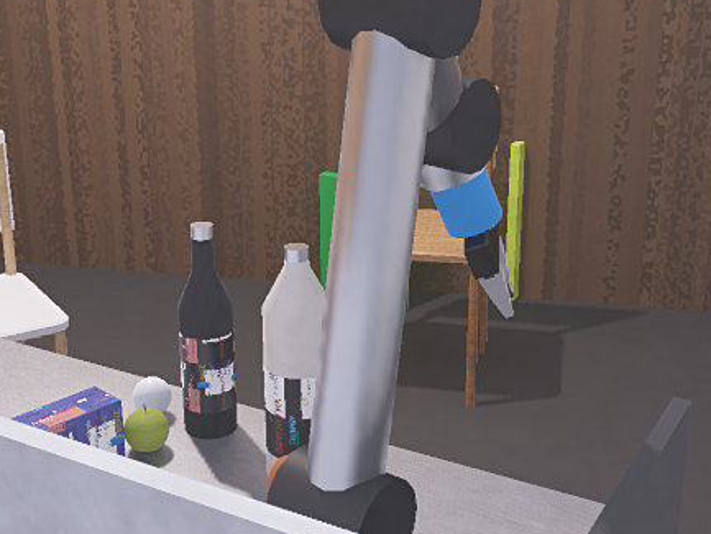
Q1. Checking: how far is the bottle near column 207, row 344 from my camera right now?
A1. 145 cm.

Q2. Depth estimate for the ball near column 151, row 395, please.
A2. 153 cm.

Q3. I'd like the distance from the camera to the spot at pixel column 145, row 391.
A3. 153 cm.

Q4. Depth reading at the spot at pixel column 491, row 91?
A4. 123 cm.

